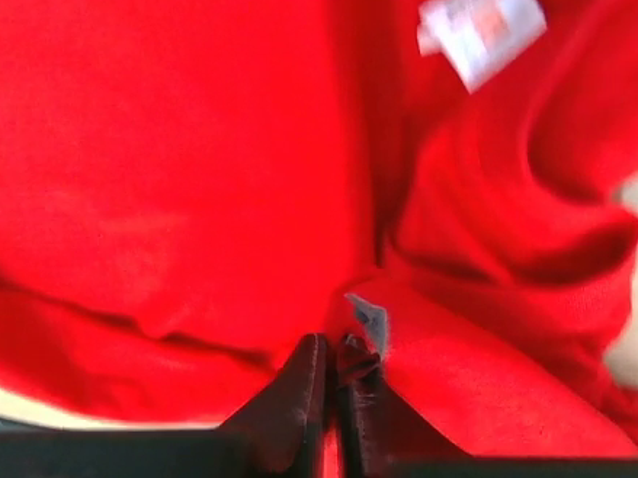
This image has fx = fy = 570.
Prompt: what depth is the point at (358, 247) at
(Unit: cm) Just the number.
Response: 20.8

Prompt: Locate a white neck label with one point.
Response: (480, 26)

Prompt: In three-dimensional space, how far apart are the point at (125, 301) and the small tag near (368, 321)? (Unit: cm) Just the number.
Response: 16.7

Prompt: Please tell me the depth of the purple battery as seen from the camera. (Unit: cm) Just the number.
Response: no purple battery in view

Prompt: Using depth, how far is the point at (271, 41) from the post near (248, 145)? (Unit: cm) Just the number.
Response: can't see any post

